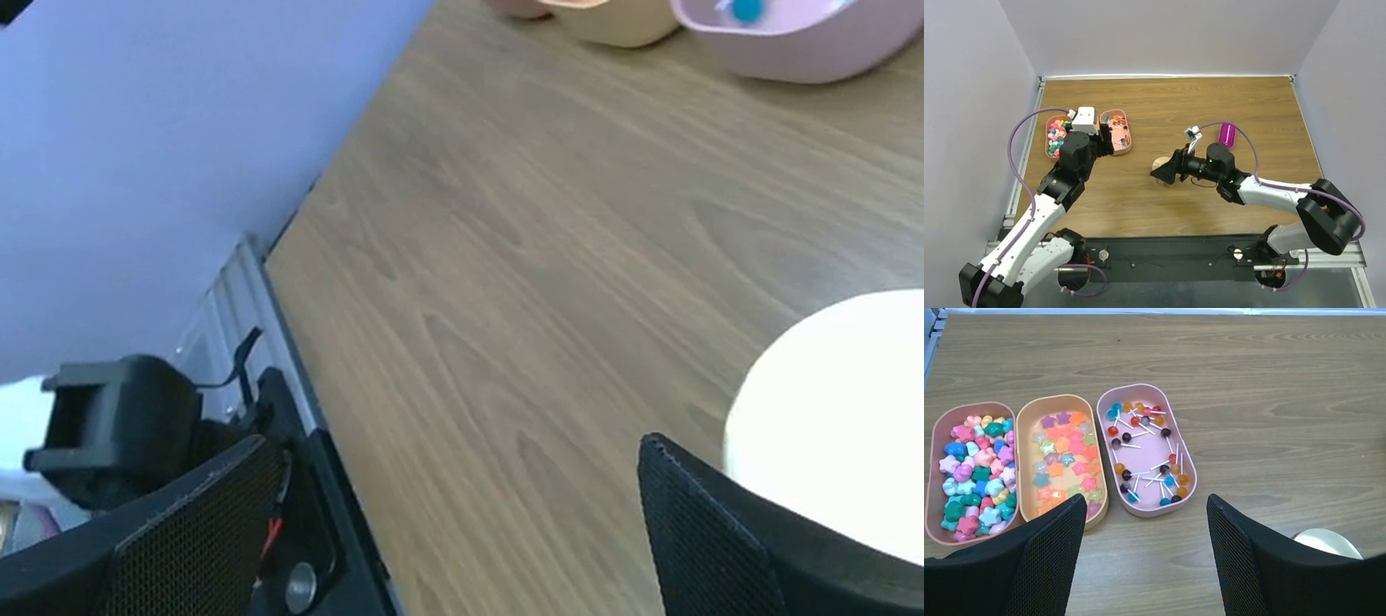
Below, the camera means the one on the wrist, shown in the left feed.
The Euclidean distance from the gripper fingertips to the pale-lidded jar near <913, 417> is 4.3 in.
